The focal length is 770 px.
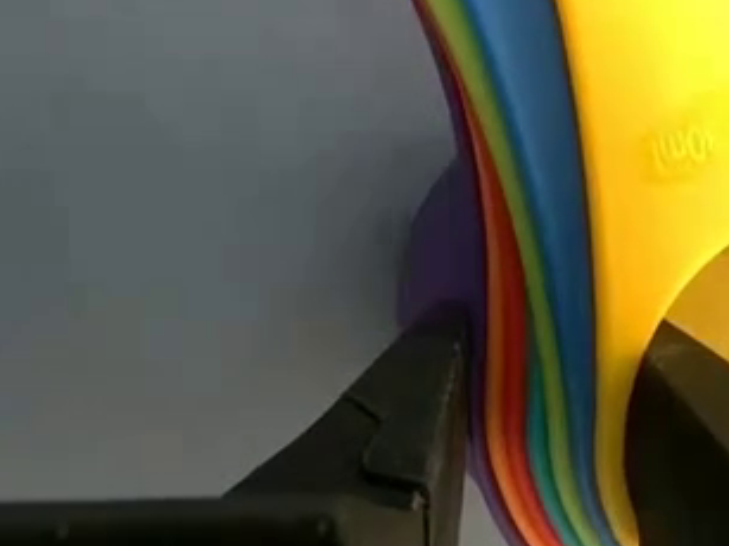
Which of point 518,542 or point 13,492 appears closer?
point 518,542

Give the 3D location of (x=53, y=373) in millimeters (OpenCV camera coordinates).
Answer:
(-56, 18, 155)

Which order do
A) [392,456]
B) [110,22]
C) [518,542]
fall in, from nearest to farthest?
1. [392,456]
2. [518,542]
3. [110,22]

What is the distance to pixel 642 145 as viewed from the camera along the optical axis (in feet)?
0.27

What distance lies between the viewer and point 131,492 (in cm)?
16.1

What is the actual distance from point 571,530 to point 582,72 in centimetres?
6.2

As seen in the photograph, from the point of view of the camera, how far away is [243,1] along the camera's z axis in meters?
0.15

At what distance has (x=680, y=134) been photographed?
0.08m

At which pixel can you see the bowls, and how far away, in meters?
(559,335), 0.090 meters

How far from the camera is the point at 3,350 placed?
6.00 inches

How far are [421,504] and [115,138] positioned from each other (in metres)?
0.11

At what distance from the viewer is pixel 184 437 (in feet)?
0.53

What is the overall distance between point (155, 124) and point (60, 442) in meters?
0.06

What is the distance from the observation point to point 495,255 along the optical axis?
0.09 metres

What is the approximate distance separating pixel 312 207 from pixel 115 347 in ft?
0.15

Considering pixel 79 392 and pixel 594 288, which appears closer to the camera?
pixel 594 288

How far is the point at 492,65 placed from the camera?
82 mm

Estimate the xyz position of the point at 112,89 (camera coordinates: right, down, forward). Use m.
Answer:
(-0.046, -0.035, 0.150)
